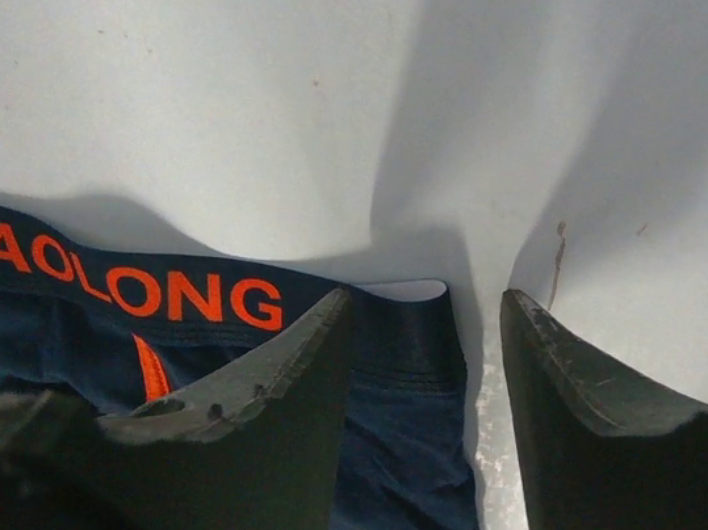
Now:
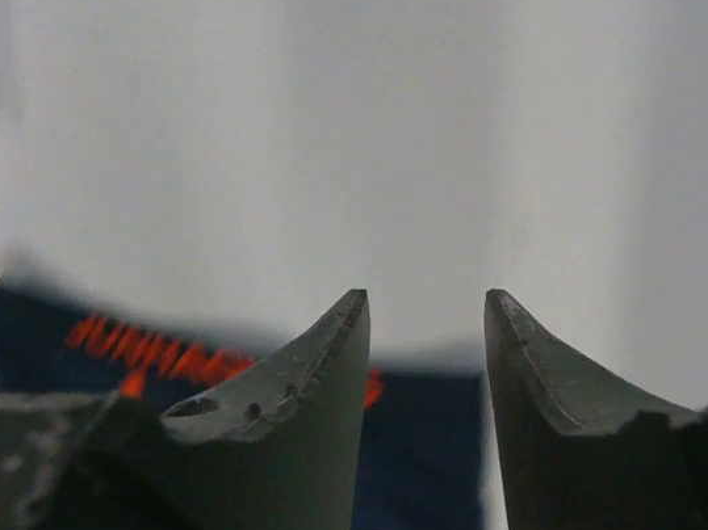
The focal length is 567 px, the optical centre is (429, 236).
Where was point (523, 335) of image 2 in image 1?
on the gripper
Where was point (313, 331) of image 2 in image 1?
on the gripper
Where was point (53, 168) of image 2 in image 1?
out of view
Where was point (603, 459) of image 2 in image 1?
on the gripper
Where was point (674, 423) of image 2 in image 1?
on the gripper
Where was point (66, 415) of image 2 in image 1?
on the gripper
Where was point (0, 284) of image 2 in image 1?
out of view
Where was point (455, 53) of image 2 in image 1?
out of view
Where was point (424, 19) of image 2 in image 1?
out of view
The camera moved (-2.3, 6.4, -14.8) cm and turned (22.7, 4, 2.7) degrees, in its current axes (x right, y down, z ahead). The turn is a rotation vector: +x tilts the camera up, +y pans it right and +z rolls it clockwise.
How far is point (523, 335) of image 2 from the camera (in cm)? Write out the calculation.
In image 1: it moves with the camera, so can't triangulate
Depth ~ 10.7 cm
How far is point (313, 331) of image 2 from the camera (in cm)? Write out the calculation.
In image 1: it moves with the camera, so can't triangulate
Depth ~ 11.0 cm
